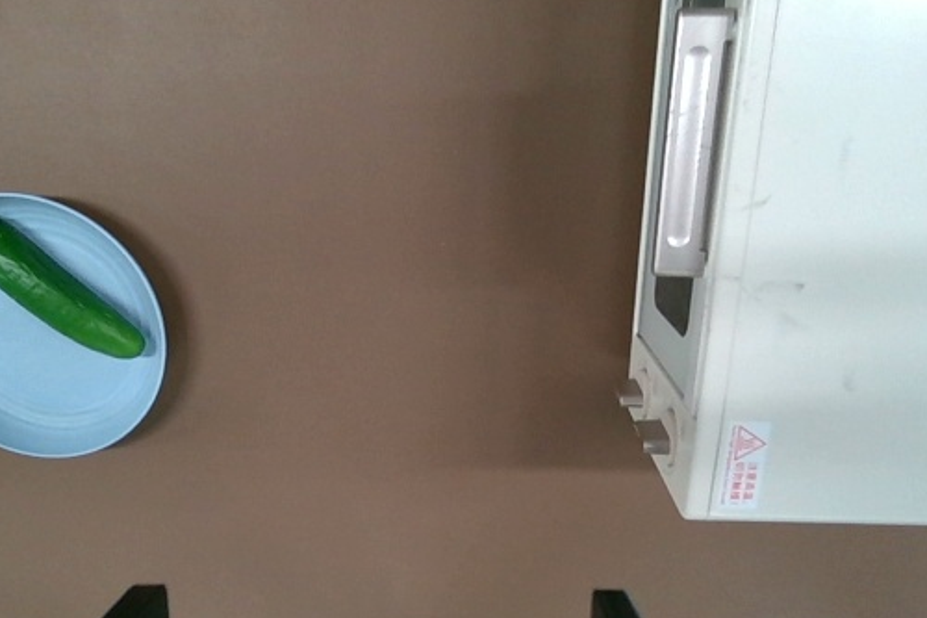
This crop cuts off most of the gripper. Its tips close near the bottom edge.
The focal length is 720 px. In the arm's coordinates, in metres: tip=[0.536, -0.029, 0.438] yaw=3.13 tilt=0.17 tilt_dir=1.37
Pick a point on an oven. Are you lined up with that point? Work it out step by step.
Oven: pixel (876, 214)
Going straight down, the gripper lands at: (445, 248)
Error right in the picture ≈ 0.221 m
Error up in the picture ≈ 0.050 m
Picture right, in the arm's axes = (cos(yaw), sin(yaw)) = (cos(3.13), sin(3.13)) = (-1.000, 0.012)
Picture up, in the arm's axes = (-sin(yaw), cos(yaw)) = (-0.012, -1.000)
Move = error right × picture right + error up × picture up = 0.221 × (-1.000, 0.012) + 0.050 × (-0.012, -1.000) = (-0.222, -0.047) m
Goal = tip + move = (0.536, -0.029) + (-0.222, -0.047) = (0.314, -0.076) m
Length of the move = √((-0.222)² + (-0.047)²) = 0.227 m
Lined up (within 0.02 m)? 0.227 ≥ 0.02, so no
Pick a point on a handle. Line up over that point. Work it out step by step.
Handle: pixel (690, 141)
Going straight down, the gripper lands at: (445, 248)
Error right in the picture ≈ 0.131 m
Error up in the picture ≈ 0.086 m
Picture right, in the arm's axes = (cos(yaw), sin(yaw)) = (cos(3.13), sin(3.13)) = (-1.000, 0.012)
Picture up, in the arm's axes = (-sin(yaw), cos(yaw)) = (-0.012, -1.000)
Move = error right × picture right + error up × picture up = 0.131 × (-1.000, 0.012) + 0.086 × (-0.012, -1.000) = (-0.132, -0.084) m
Goal = tip + move = (0.536, -0.029) + (-0.132, -0.084) = (0.404, -0.113) m
Length of the move = √((-0.132)² + (-0.084)²) = 0.156 m
Already lined up (within 0.02 m)? 0.156 ≥ 0.02, so no
